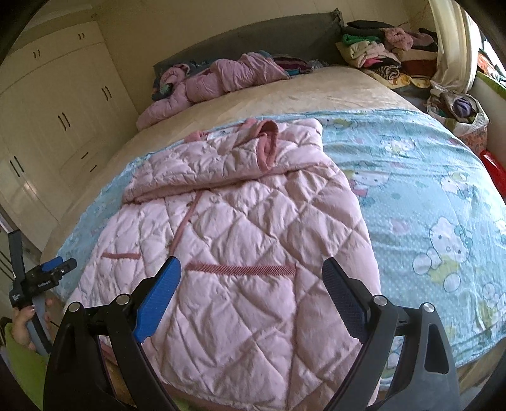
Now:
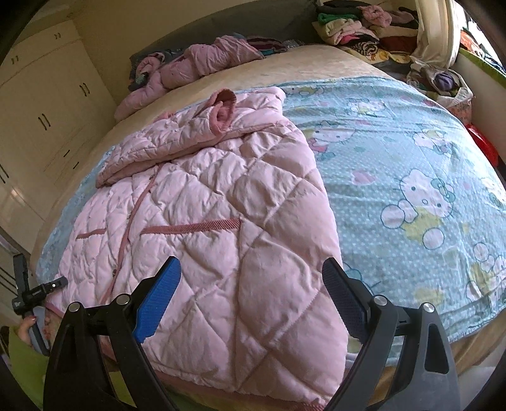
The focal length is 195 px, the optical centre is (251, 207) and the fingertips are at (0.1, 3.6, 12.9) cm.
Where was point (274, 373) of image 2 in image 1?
[326, 398]
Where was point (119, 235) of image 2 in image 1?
[158, 265]
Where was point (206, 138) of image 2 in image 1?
[253, 173]
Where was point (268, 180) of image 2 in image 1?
[323, 230]
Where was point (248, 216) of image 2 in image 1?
[304, 263]
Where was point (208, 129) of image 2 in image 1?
[256, 164]
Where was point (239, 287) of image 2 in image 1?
[297, 330]
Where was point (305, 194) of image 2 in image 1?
[356, 247]
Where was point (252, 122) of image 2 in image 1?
[298, 160]
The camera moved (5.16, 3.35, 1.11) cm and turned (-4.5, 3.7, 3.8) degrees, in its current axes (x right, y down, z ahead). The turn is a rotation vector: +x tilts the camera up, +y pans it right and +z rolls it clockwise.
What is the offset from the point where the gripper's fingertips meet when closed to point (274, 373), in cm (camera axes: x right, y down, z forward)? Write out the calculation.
Match in image 1: (326, 398)
Lens distortion: too large to triangulate
Estimated depth ≈ 10.0 cm
Right of the camera ≈ 1.6 cm
Down from the camera ≈ 11.9 cm
From the fingertips = (right, down, depth) − fingertips = (1.6, 11.9, 10.0) − (0.1, 3.6, 12.9) = (1.5, 8.3, -2.9) cm
Would closing now pinch that exact spot? no
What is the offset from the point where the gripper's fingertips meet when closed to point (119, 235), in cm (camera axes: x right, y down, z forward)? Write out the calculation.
Match in image 1: (158, 265)
Lens distortion: too large to triangulate
Estimated depth ≈ 24.3 cm
Right of the camera ≈ -20.2 cm
Down from the camera ≈ 4.3 cm
From the fingertips = (right, down, depth) − fingertips = (-20.2, 4.3, 24.3) − (0.1, 3.6, 12.9) = (-20.3, 0.7, 11.4) cm
Would closing now pinch that exact spot? no
